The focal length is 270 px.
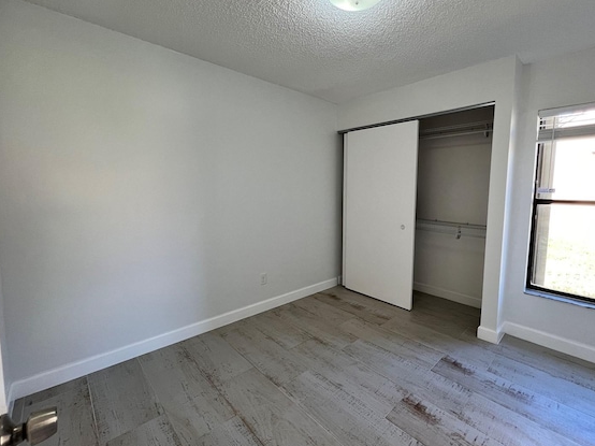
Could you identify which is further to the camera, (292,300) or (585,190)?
(292,300)

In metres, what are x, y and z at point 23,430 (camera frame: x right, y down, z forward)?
(-0.50, 0.38, 0.55)

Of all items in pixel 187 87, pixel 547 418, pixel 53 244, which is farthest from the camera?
pixel 187 87

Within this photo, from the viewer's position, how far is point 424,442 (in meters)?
1.44

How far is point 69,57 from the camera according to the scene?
1809 millimetres

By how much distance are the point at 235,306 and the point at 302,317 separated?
0.67 metres

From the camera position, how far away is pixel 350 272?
3488 millimetres

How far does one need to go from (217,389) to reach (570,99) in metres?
3.35

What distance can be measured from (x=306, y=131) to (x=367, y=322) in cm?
214

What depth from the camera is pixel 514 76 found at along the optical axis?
6.51 ft

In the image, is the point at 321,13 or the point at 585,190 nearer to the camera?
the point at 321,13

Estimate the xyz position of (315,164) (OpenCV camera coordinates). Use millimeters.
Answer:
(225, -694, 3200)

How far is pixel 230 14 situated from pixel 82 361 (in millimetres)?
2523

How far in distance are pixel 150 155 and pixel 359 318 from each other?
7.82ft

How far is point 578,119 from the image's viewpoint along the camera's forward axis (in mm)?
1956

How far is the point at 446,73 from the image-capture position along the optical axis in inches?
91.4

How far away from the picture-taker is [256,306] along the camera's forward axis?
288cm

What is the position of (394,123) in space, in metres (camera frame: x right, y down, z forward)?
(1.05, -1.08, 2.82)

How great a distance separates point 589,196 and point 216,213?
3.07m

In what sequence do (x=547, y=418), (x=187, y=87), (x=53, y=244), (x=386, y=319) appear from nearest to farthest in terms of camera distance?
1. (x=547, y=418)
2. (x=53, y=244)
3. (x=187, y=87)
4. (x=386, y=319)

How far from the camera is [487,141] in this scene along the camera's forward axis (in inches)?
107

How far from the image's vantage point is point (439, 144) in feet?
10.2

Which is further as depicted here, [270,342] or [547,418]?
[270,342]
